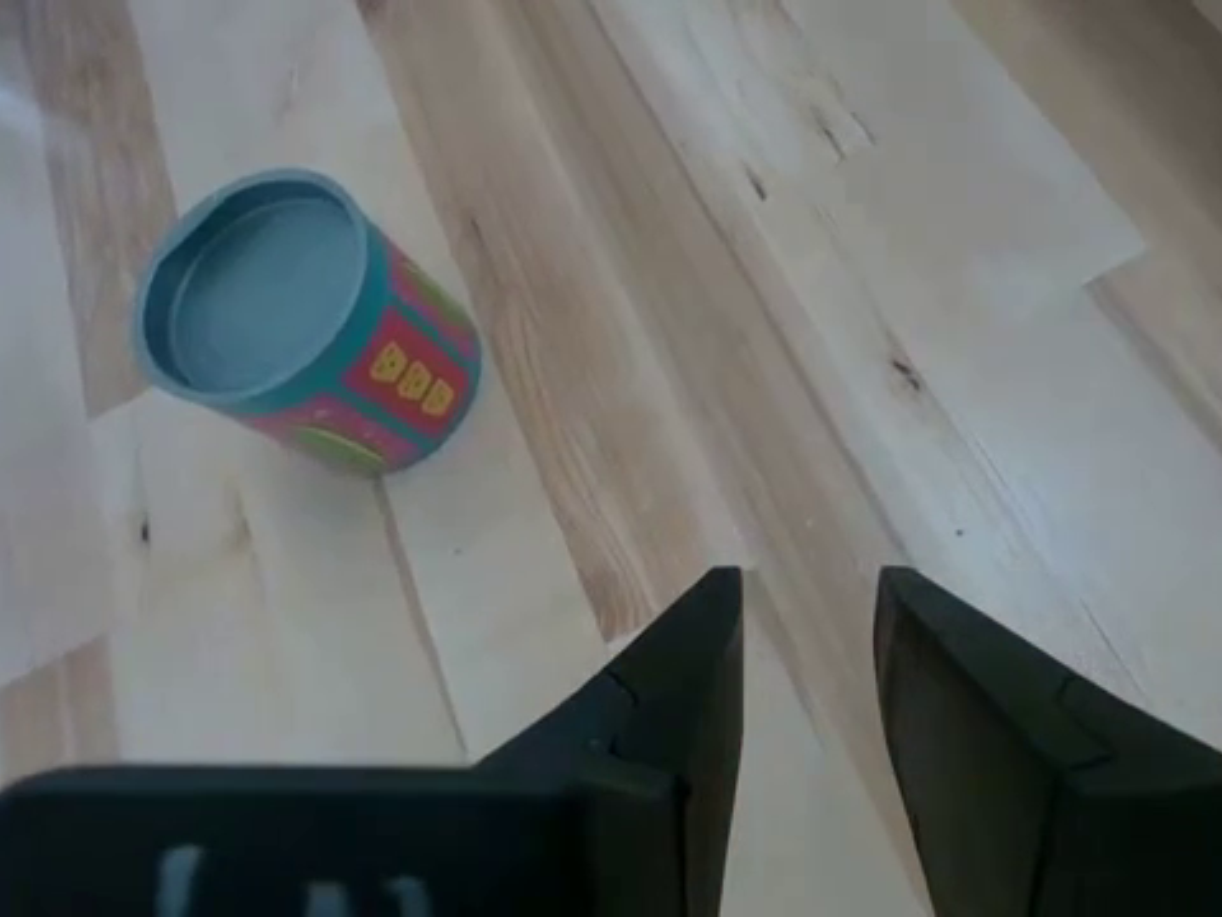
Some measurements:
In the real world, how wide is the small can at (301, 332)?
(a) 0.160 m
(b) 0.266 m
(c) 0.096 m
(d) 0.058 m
d
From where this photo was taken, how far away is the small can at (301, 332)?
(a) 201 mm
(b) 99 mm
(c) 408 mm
a
